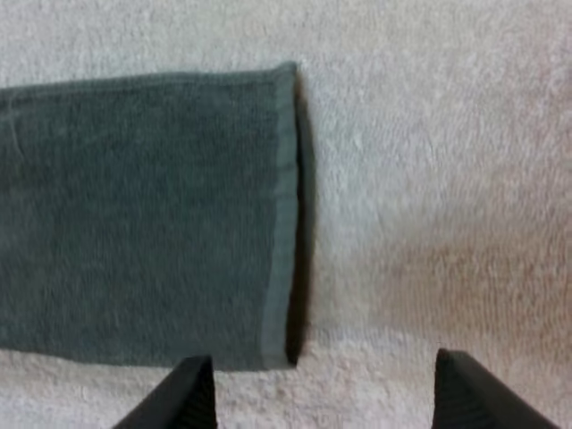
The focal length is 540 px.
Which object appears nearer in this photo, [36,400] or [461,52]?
[461,52]

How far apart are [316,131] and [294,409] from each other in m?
0.142

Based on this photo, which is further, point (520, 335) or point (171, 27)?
point (171, 27)

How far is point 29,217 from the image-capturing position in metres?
0.305

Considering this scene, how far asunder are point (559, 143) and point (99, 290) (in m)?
0.244

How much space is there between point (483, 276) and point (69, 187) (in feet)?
0.725

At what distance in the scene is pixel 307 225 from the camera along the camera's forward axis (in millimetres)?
277

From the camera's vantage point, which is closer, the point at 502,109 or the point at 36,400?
the point at 502,109

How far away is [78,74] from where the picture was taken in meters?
0.312

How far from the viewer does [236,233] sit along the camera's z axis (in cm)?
28.1

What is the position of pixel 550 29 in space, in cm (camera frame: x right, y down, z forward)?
(11.9, -8.9, 25.3)

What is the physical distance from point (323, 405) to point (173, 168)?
0.471 ft

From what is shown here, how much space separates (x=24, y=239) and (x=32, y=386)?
0.279 ft

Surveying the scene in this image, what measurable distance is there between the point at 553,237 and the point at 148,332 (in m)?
0.207

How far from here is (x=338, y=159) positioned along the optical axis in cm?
27.4

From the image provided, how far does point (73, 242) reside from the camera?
11.89 inches

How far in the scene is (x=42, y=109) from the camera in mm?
307

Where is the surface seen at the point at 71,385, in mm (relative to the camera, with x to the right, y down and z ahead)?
(-124, 91, 308)

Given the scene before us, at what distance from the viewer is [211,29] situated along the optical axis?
0.293 meters

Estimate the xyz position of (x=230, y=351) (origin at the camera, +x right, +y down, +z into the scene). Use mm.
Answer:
(-32, 66, 281)

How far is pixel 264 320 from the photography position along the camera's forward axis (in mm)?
276
